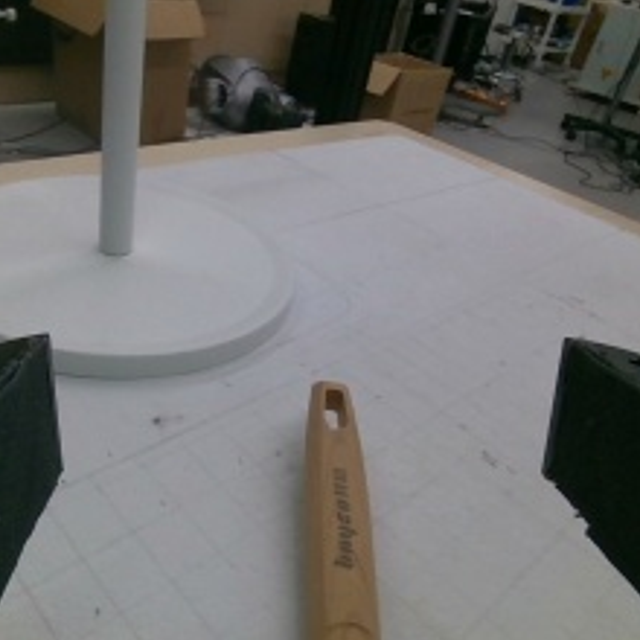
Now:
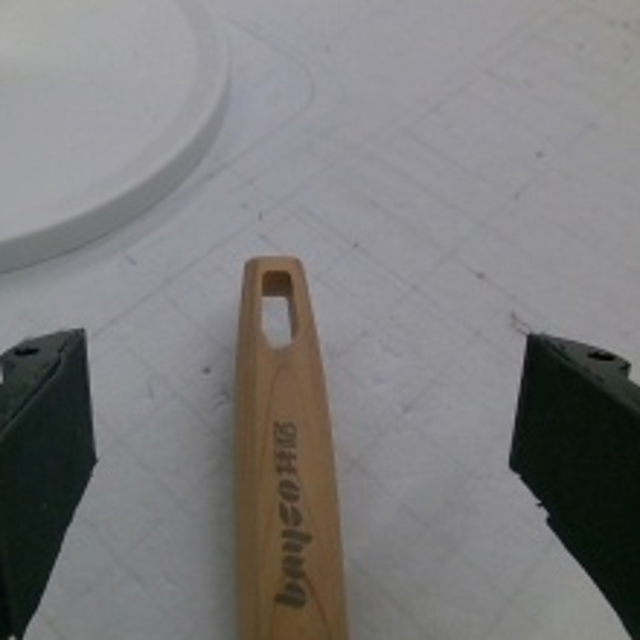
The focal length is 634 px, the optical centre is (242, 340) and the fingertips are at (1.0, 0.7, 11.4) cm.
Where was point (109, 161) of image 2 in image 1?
[216, 323]
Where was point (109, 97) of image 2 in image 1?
[216, 287]
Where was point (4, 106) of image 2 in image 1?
[146, 282]
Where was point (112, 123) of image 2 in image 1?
[218, 302]
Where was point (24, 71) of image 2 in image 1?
[160, 265]
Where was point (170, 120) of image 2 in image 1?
[257, 306]
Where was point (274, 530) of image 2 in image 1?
[333, 525]
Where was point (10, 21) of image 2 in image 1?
[154, 236]
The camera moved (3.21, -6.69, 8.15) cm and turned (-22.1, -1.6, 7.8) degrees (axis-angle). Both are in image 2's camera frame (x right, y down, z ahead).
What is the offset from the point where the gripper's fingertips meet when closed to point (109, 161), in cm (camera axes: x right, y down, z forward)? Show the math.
Same point in image 1: (216, 323)
Lens distortion: small
With the camera's turn undone = (216, 323) rotated by (22.1, 1.6, -7.8) degrees = (212, 66)
Shift in x = 212 - 109 = 103 px
Pixels from centre = 212 - 242 = -30 px
Depth = (focal length × move right - pixels from centre × move ahead) / shift = (634 × 3.21 - (-30) × 8.15) / 103 = (2035.14 - (-244.5)) / 103 = 2279.64 / 103 = 22.1 cm
Right of the camera = (x - centre x) × depth / focal length = (109 - 242) × 22.1 / 634 = -4.6 cm
Down from the camera = (y - centre y) × depth / focal length = (161 - 340) × 22.1 / 634 = -6.2 cm
From the fingertips = (right, down, depth) - fingertips = (-4.6, -6.2, 22.1) - (1.0, 0.7, 11.4) = (-5.6, -6.9, 10.7) cm
Between the fingers? no
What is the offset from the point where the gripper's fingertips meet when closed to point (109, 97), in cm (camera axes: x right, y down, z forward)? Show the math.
Same point in image 1: (216, 287)
Lens distortion: small
With the camera's turn undone = (216, 287) rotated by (22.1, 1.6, -7.8) degrees = (206, 23)
Shift in x = 206 - 109 = 97 px
Pixels from centre = 206 - 242 = -36 px
Depth = (focal length × move right - pixels from centre × move ahead) / shift = (634 × 3.21 - (-36) × 8.15) / 97 = (2035.14 - (-293.4)) / 97 = 2328.54 / 97 = 24.0 cm
Right of the camera = (x - centre x) × depth / focal length = (109 - 242) × 24.0 / 634 = -5.0 cm
Down from the camera = (y - centre y) × depth / focal length = (97 - 340) × 24.0 / 634 = -9.2 cm
From the fingertips = (right, down, depth) - fingertips = (-5.0, -9.2, 24.0) - (1.0, 0.7, 11.4) = (-6.0, -9.9, 12.6) cm
Between the fingers? no
